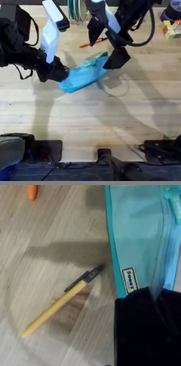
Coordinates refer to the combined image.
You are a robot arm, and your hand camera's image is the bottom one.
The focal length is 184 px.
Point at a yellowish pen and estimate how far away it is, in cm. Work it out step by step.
Pixel: (58, 305)
Edge pixels: (21, 334), (102, 264)
Size in pixels = sqrt((102 - 21)**2 + (334 - 264)**2) = 107 px
True size ~ 14.8 cm
Depth = focal length * true size / size in pixels = 184 * 14.8 / 107 = 25.5 cm
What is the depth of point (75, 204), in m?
0.26
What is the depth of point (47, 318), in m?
0.25
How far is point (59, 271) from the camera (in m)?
0.26
